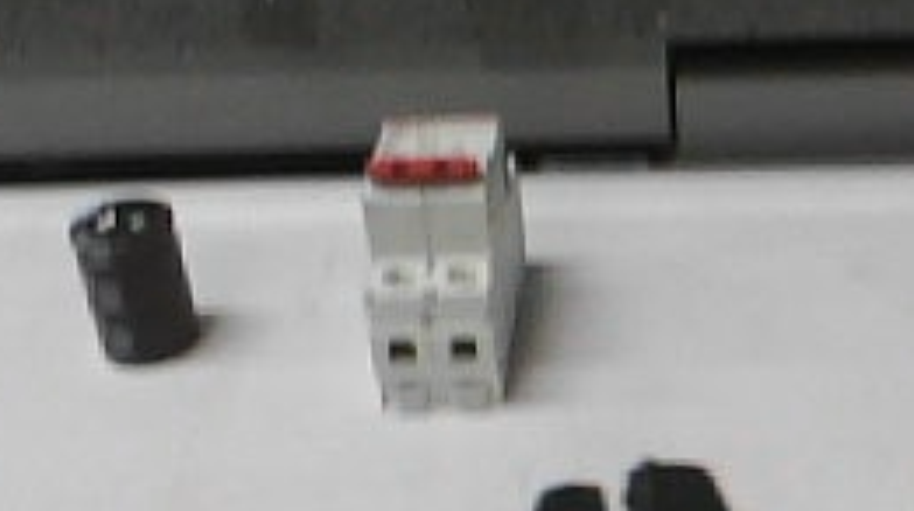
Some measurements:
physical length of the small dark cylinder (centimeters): 4.9
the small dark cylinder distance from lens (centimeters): 50.2
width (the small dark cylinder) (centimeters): 2.8
